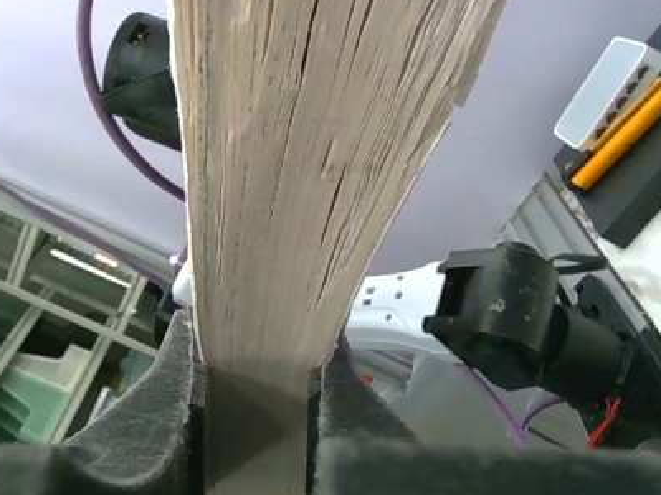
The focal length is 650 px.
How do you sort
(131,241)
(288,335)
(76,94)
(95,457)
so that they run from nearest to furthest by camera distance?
1. (95,457)
2. (288,335)
3. (76,94)
4. (131,241)

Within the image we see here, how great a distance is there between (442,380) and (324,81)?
2.271 ft

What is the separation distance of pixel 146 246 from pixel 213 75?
714 millimetres

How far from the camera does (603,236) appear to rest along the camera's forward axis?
54.9 cm

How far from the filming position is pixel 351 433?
0.083 m

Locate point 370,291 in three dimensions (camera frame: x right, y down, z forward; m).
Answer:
(0.031, 0.034, 0.511)

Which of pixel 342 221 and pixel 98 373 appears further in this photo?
pixel 98 373

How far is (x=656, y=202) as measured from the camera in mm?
528

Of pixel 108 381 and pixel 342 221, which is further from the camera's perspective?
pixel 108 381

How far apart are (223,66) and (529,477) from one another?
5.9 cm

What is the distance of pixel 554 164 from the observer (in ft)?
2.365

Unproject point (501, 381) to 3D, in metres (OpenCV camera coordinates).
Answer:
(0.120, 0.095, 0.462)

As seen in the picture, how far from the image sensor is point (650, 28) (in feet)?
2.132

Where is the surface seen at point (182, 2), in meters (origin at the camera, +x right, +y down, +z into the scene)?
(-0.017, -0.028, 0.073)

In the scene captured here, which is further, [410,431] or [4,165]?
[4,165]

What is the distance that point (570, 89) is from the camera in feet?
2.235

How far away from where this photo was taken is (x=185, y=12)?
73 millimetres

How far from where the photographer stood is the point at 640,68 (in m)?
0.567

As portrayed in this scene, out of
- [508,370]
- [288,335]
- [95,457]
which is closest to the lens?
[95,457]

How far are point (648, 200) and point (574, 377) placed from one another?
0.166 m

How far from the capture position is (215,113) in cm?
8.0

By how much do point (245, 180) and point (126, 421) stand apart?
0.037 meters

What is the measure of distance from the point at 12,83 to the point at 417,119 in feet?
2.324
